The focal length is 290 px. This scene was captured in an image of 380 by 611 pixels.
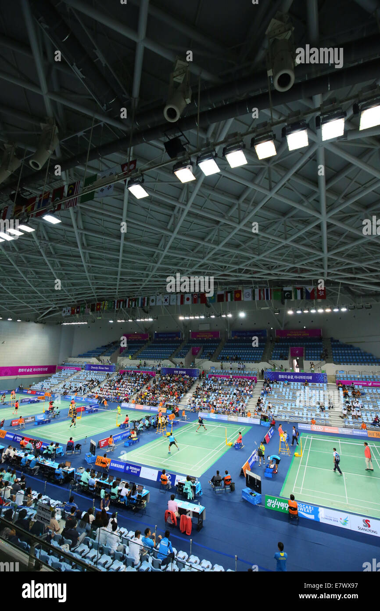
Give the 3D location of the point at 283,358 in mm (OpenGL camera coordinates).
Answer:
(13652, -7806, -42375)

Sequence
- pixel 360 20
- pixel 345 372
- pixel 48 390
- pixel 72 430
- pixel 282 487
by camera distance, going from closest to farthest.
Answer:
pixel 360 20 → pixel 282 487 → pixel 72 430 → pixel 345 372 → pixel 48 390

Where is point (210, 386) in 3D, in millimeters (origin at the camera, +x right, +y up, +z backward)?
(2865, -11067, -39781)

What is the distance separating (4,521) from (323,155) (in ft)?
47.4

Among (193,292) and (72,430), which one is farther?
(193,292)

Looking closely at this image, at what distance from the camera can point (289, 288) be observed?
3172 cm

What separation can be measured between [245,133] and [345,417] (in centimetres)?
2921

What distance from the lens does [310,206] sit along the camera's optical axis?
15773mm

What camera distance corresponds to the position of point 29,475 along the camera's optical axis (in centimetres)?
1619

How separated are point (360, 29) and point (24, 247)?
82.7ft

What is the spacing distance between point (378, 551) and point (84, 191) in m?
15.6

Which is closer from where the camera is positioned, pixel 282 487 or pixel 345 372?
pixel 282 487

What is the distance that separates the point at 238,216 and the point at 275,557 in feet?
49.6

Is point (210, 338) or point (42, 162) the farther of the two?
point (210, 338)

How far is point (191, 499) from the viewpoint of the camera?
44.3 feet

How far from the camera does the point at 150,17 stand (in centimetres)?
745

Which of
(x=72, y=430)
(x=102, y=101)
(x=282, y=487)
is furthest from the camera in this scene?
(x=72, y=430)

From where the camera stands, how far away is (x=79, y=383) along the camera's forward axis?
169ft

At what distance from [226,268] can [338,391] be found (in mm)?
19214

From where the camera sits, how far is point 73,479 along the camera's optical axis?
15.5m

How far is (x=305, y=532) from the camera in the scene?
432 inches

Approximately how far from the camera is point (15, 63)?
28.6 feet

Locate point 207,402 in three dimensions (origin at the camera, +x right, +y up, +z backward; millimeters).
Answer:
(2137, -11930, -35688)
